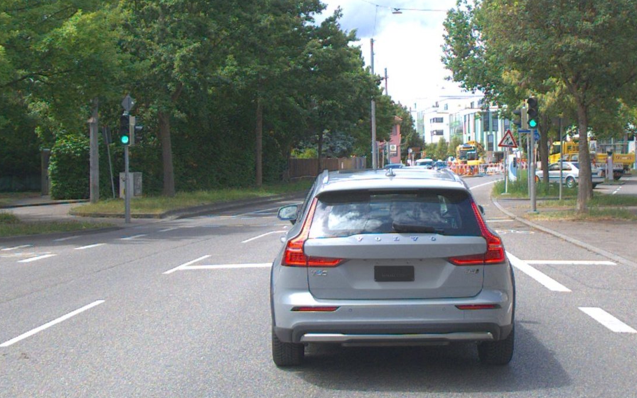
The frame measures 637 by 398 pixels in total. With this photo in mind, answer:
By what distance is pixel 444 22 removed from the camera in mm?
40169

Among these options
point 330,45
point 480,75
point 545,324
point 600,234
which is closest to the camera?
point 545,324

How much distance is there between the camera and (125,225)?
96.0 ft

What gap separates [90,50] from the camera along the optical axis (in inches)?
942

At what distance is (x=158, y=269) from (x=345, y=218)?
31.5 ft

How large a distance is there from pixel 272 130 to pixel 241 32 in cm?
1857

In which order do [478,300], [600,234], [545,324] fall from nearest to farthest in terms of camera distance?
[478,300] < [545,324] < [600,234]

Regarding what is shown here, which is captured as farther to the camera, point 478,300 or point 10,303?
point 10,303

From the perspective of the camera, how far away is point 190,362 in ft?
25.5

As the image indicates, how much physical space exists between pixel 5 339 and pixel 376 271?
4463 mm

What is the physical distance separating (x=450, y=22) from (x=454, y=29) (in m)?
1.47

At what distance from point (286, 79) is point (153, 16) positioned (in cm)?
839

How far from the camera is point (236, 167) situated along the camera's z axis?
184 feet

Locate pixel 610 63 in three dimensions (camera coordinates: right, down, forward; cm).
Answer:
(766, -340, 2459)

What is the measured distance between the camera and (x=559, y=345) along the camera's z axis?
8144mm

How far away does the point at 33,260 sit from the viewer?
1798 centimetres

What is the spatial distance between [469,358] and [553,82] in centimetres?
2521

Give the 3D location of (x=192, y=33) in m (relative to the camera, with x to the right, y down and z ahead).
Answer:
(-5.01, -6.25, 37.59)

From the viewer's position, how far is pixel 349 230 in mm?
7083

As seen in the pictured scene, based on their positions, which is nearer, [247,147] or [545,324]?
[545,324]

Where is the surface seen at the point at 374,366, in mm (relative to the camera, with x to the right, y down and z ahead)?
(411, 1160, 6950)

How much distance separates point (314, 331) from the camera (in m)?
6.47

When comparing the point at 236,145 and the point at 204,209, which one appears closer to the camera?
the point at 204,209
